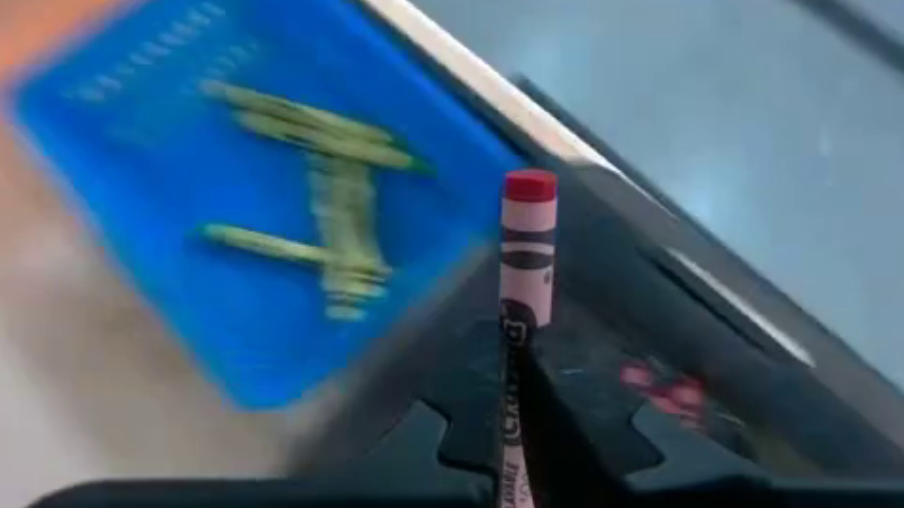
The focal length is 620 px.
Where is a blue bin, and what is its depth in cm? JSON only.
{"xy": [247, 19], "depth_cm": 25.9}
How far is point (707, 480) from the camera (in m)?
0.058
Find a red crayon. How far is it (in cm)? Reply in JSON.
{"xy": [529, 199], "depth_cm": 10.4}
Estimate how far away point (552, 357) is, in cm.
8.9
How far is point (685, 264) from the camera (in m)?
0.182
